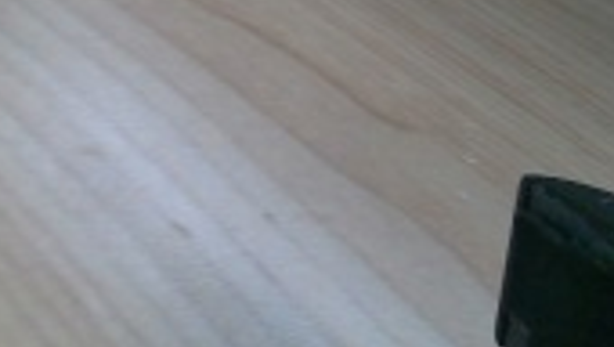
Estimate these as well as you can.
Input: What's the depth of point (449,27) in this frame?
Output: 181 mm
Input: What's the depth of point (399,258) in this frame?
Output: 156 mm
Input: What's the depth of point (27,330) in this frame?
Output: 140 mm
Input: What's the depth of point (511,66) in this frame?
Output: 178 mm
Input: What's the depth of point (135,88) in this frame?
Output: 166 mm
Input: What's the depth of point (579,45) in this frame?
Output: 182 mm
